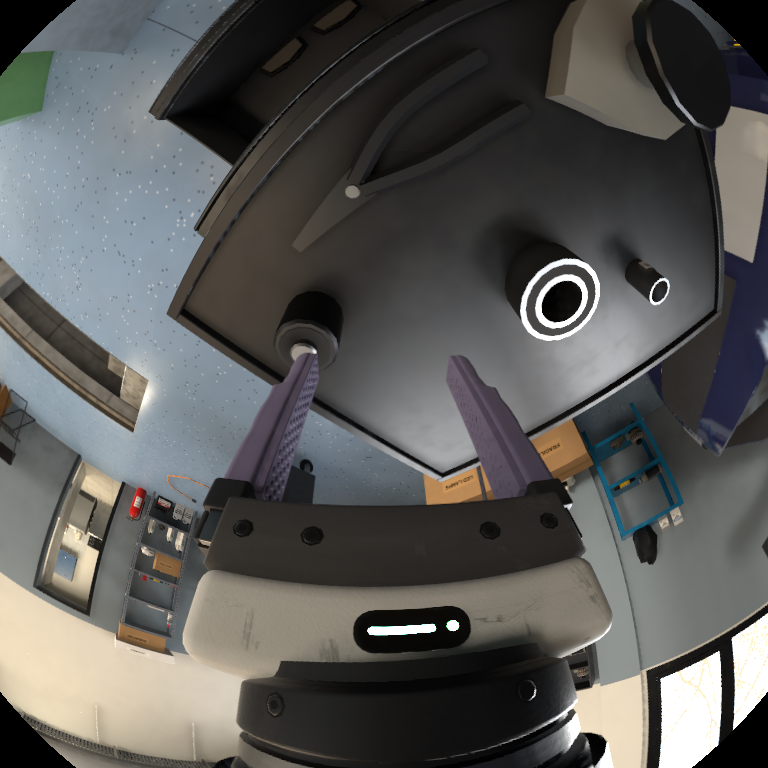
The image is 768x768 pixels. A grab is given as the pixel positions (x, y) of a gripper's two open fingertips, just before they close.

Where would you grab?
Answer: [[510, 322], [583, 248]]

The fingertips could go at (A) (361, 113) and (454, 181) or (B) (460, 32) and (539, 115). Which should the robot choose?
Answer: A

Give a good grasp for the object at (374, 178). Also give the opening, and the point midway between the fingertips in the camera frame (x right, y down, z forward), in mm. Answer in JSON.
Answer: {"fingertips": [[352, 118], [431, 193]], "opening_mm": 71, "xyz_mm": [6, -142, 146]}

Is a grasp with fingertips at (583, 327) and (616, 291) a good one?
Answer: No

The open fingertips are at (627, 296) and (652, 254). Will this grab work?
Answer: Yes

